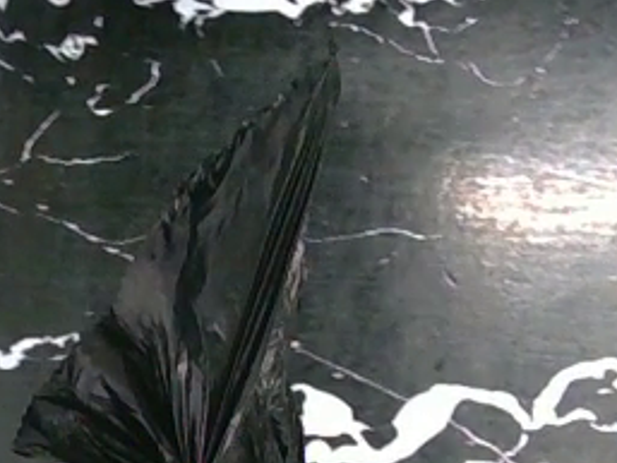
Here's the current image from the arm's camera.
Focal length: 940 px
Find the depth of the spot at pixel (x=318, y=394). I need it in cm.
26.5

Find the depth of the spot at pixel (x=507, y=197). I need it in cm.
25.9

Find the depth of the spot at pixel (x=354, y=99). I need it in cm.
26.2

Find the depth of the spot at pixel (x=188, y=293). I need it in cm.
14.9

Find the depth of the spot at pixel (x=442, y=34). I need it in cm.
26.0

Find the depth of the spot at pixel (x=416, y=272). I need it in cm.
26.2

